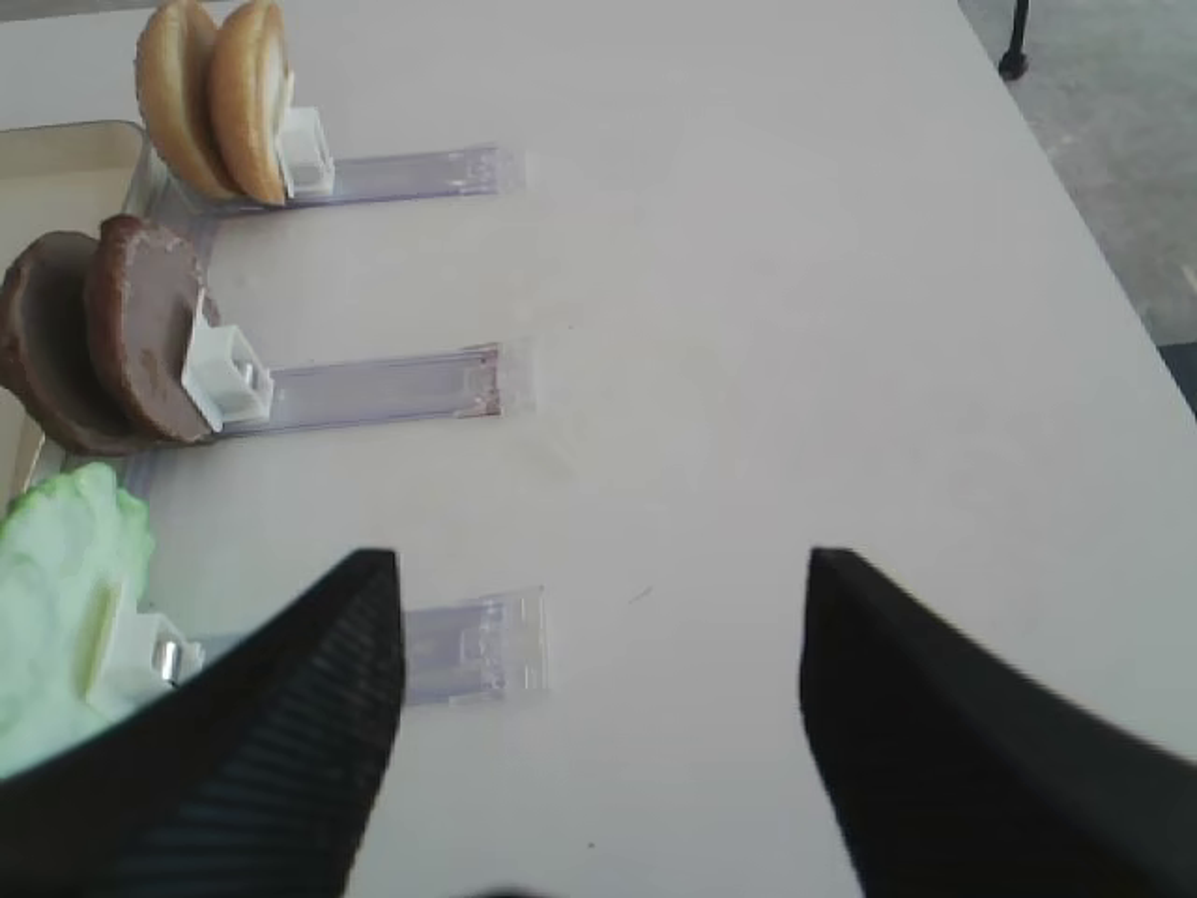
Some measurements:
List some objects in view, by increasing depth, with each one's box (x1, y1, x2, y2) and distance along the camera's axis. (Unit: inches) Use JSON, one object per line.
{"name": "green toy lettuce", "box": [0, 462, 155, 778], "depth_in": 11.2}
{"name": "white plastic block", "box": [84, 593, 204, 720], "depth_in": 11.9}
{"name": "toy burger bun", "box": [0, 232, 153, 456], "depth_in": 13.0}
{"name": "clear plastic rail", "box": [196, 587, 548, 705], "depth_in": 13.2}
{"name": "toy burger bun", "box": [84, 215, 211, 443], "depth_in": 13.5}
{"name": "white plastic block", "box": [181, 294, 273, 432], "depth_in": 14.8}
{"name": "clear plastic rail", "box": [221, 344, 501, 438], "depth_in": 16.2}
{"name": "toy burger bun", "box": [208, 0, 290, 204], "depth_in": 16.4}
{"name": "toy burger bun", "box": [135, 0, 239, 198], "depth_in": 16.5}
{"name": "white plastic block", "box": [275, 107, 335, 198], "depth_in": 18.8}
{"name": "clear plastic rail", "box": [140, 144, 524, 264], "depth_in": 19.7}
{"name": "beige tray", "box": [0, 122, 161, 500], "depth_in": 20.2}

